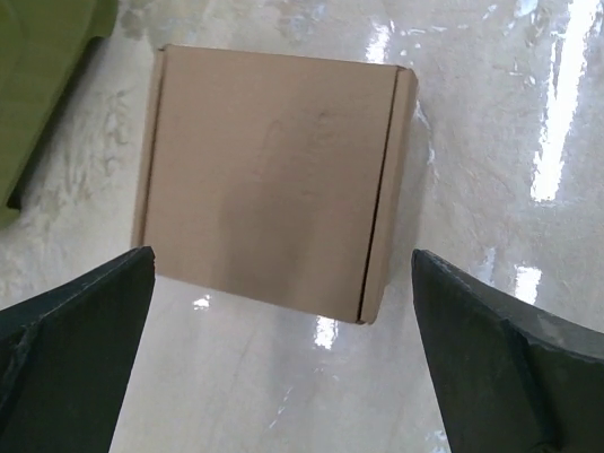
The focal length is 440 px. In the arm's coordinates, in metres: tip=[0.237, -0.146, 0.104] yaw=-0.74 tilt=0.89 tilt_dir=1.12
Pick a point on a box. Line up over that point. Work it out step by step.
Box: pixel (273, 154)
Spot straight below the gripper: (308, 247)
Error right in the image: about -0.014 m
Error up in the image: about 0.037 m
Image right, in the arm's axes = (cos(yaw), sin(yaw)) = (cos(-0.74), sin(-0.74)) = (0.738, -0.674)
Image up, in the arm's axes = (-sin(yaw), cos(yaw)) = (0.674, 0.738)
Move = error right * image right + error up * image up = -0.014 * (0.738, -0.674) + 0.037 * (0.674, 0.738) = (0.015, 0.037) m
Goal = tip + move = (0.237, -0.146) + (0.015, 0.037) = (0.252, -0.109) m
Distance to move = sqrt(0.015^2 + 0.037^2) = 0.040 m
Lined up already (within 0.02 m)? 0.040 >= 0.02, so no
